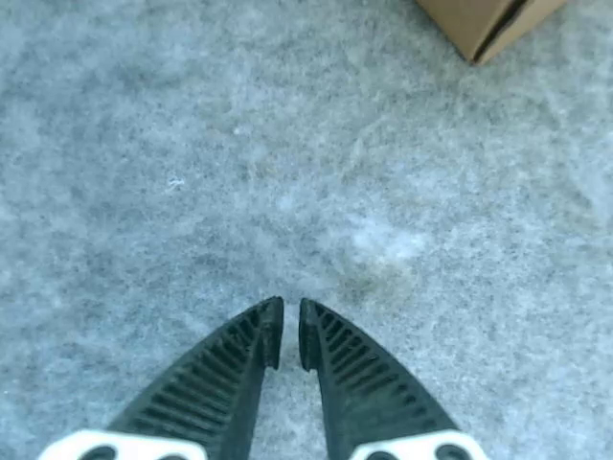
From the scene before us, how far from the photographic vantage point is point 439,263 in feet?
0.446

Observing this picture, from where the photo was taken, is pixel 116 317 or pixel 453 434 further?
pixel 116 317

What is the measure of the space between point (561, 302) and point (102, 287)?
143mm

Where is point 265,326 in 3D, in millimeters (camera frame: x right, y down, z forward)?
(-13, 24, 109)

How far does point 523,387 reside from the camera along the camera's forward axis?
13.1 centimetres

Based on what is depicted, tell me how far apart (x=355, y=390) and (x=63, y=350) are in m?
0.097

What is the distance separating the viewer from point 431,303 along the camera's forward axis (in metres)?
0.134

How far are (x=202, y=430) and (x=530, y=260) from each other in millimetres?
107

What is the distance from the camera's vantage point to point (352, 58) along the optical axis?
0.481 feet

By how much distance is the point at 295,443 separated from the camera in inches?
5.10

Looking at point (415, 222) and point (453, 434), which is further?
point (415, 222)

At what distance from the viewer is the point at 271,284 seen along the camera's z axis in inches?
5.36

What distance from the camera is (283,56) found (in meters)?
0.147

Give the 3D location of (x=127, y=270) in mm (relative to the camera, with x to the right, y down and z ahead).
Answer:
(-60, 13, 137)

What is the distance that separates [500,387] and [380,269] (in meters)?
0.050

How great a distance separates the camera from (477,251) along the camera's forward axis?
136mm

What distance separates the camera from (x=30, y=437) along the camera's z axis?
0.130 m

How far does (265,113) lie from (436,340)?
0.299 ft

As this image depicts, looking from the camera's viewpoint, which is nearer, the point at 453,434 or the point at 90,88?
the point at 453,434

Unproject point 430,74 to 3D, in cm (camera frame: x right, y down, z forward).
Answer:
(3.8, -5.2, 14.5)
